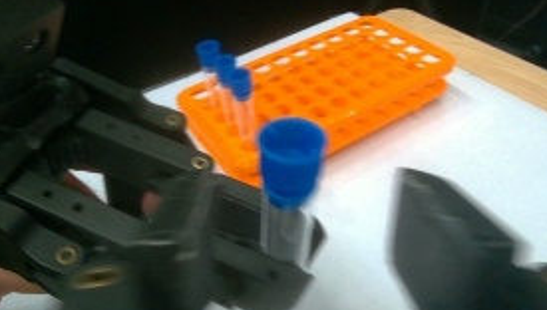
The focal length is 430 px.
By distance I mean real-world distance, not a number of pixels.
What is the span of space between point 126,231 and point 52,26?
6.6 centimetres

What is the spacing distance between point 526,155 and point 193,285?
1.264ft

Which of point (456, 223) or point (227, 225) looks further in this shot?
point (227, 225)

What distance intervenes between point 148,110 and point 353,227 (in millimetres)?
218

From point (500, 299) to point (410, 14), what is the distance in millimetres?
620

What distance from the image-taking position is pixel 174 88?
0.490 m

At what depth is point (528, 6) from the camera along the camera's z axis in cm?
136.9

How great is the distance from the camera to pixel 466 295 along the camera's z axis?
2.85 inches

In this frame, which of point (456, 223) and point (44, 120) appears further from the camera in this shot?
point (44, 120)

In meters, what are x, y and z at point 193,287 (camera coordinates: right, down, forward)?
(-0.014, 0.023, 0.074)

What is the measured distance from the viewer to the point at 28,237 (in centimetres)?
11.6

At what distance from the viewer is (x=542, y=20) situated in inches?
55.10

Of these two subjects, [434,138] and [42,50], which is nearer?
[42,50]

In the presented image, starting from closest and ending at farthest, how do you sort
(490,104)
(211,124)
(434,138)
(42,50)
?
(42,50), (211,124), (434,138), (490,104)

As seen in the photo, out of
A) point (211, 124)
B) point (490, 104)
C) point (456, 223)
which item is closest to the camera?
point (456, 223)

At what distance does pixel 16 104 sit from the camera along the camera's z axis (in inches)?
5.32

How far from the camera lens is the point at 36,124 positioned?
13.4cm

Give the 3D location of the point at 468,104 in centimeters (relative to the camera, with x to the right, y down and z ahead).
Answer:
(19.3, -5.0, 43.6)

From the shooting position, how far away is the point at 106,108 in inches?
6.25

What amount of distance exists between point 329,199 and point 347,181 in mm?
25

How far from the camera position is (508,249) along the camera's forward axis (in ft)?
0.230

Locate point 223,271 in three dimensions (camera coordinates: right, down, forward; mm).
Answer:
(-14, 33, 119)
